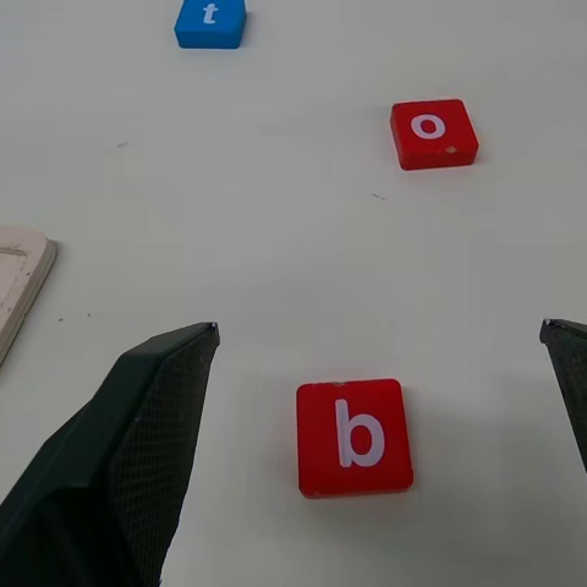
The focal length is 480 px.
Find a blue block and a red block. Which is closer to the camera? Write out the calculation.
Blue block: at (208, 23), depth ≈ 22.8 cm
Red block: at (433, 133), depth ≈ 19.0 cm
Comparison: 19.0 < 22.8
Closer: red block
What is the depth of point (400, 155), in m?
0.191
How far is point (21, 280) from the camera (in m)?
0.162
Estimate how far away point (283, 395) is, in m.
0.146
